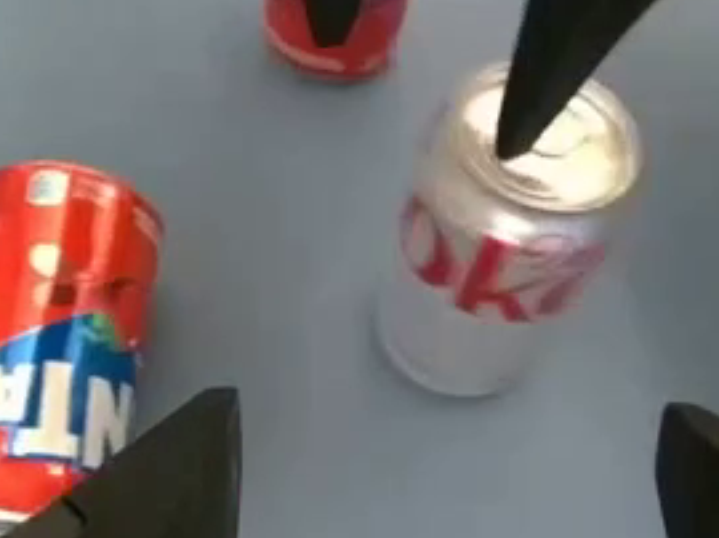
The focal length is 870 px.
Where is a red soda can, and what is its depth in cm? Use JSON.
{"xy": [25, 400], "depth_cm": 24.2}
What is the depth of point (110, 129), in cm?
37.4
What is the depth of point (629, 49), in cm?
44.4
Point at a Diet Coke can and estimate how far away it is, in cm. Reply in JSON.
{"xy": [504, 217], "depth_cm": 24.2}
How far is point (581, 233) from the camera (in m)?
0.245
